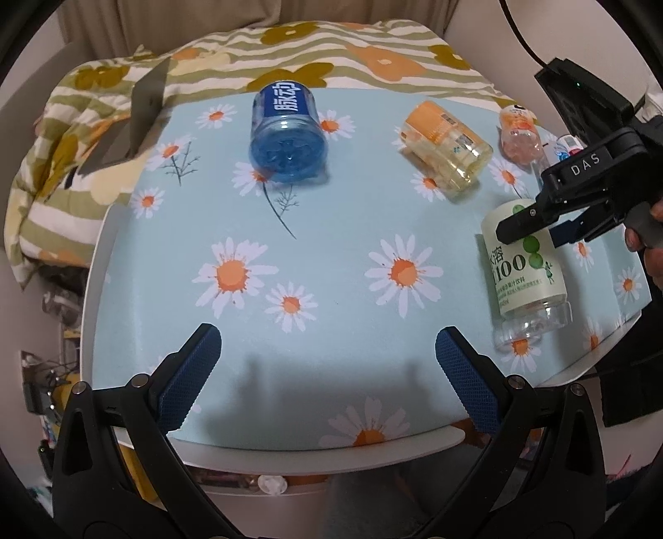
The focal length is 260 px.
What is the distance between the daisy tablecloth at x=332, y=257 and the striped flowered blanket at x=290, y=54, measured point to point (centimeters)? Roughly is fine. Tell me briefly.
87 cm
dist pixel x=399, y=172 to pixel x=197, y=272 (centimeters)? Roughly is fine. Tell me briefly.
21 cm
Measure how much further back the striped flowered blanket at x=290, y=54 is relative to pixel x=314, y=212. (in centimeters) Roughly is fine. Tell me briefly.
Depth difference is 48 cm.
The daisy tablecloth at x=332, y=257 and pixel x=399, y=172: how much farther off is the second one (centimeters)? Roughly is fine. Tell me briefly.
4 cm behind.
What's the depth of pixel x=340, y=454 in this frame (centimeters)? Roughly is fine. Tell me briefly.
I'd say 13 cm.
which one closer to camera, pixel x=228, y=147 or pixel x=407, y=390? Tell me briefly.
Pretty sure it's pixel x=407, y=390.
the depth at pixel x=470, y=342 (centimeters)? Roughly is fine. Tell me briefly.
About 17 cm.
